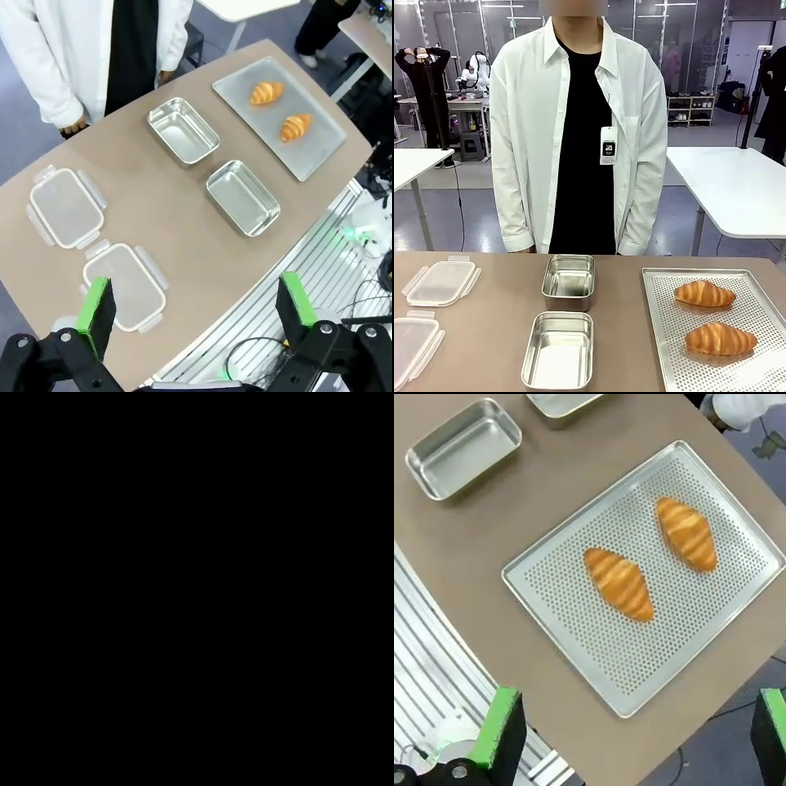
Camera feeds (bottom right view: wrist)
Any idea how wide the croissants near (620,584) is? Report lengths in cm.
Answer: 7.2 cm, roughly.
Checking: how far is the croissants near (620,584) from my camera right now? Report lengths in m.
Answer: Its depth is about 0.622 m.
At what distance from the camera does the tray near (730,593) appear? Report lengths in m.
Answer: Close to 0.699 m.
